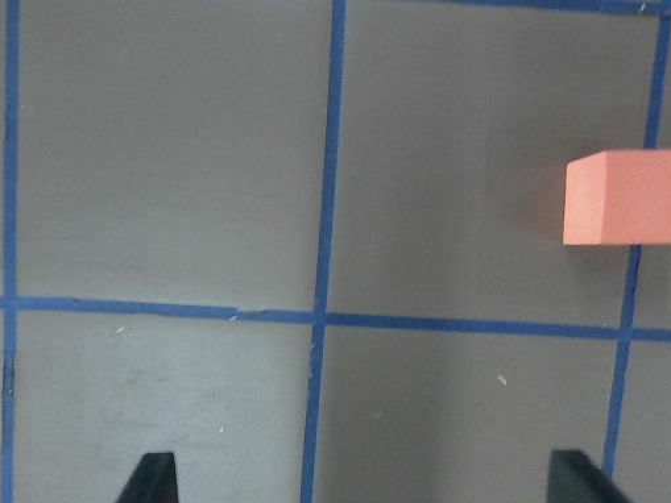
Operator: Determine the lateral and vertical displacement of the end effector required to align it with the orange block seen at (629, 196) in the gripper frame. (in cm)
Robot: Right: 18.9 cm, up: 6.3 cm
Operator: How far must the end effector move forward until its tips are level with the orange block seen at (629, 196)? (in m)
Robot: 0.271 m
